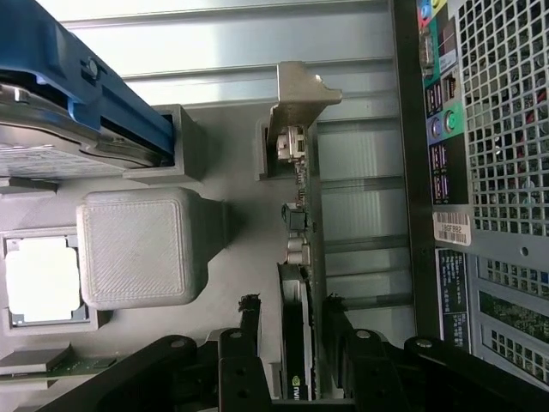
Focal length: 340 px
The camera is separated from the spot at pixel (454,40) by 0.175 meters.
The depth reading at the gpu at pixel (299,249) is 0.151 meters.
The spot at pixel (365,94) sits 0.224 meters from the camera.
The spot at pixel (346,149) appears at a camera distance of 0.225 meters.
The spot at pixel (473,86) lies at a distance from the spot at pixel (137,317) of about 0.234 meters.
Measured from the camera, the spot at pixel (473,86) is 0.164 meters away.
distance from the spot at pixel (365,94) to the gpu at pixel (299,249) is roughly 0.129 meters
